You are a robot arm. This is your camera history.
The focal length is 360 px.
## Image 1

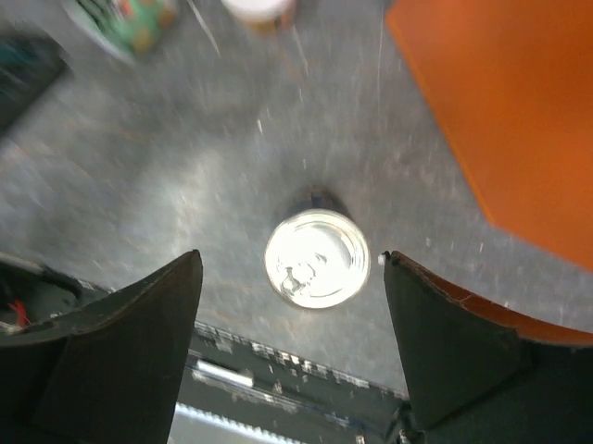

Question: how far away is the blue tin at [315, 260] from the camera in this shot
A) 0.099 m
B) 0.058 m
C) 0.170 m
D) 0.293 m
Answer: D

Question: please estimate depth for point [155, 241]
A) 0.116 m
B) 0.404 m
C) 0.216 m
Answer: B

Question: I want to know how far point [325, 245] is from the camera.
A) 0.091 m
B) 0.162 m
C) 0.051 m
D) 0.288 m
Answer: D

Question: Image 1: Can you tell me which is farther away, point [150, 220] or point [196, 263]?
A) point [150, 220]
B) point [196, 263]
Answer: A

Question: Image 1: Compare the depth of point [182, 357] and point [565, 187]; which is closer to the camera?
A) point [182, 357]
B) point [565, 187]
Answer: A

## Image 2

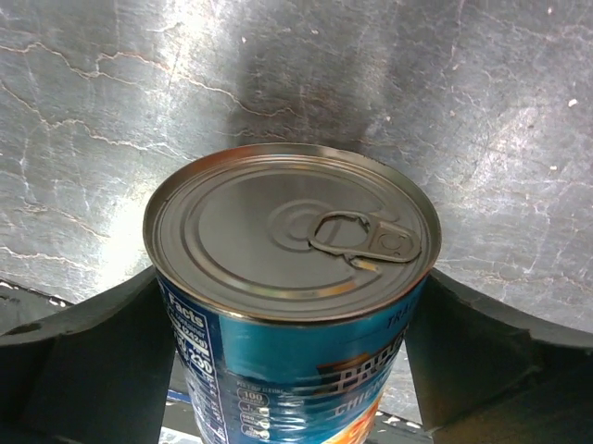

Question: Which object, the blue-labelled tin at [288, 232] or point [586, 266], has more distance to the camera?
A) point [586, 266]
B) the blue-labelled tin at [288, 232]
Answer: A

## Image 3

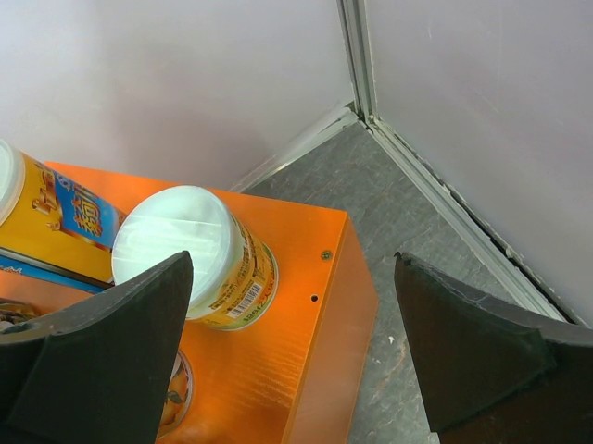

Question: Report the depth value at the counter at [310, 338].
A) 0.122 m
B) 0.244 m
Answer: B

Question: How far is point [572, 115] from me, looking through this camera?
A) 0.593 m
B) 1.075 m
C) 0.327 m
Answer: C

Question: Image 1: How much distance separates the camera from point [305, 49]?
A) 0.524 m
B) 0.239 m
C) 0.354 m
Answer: C

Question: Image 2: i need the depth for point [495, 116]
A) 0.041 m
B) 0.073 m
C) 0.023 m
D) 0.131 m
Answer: D

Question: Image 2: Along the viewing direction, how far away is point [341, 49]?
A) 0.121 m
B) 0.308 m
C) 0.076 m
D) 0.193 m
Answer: A

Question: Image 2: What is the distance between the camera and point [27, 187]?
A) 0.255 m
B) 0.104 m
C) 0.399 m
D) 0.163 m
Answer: D

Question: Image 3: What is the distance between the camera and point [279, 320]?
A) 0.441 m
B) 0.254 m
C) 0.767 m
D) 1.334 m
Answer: B

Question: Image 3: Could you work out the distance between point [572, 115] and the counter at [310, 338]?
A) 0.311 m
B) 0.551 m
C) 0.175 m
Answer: A

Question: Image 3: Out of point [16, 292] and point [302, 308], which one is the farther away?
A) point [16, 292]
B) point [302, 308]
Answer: A

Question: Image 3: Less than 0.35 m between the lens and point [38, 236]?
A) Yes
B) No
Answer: A

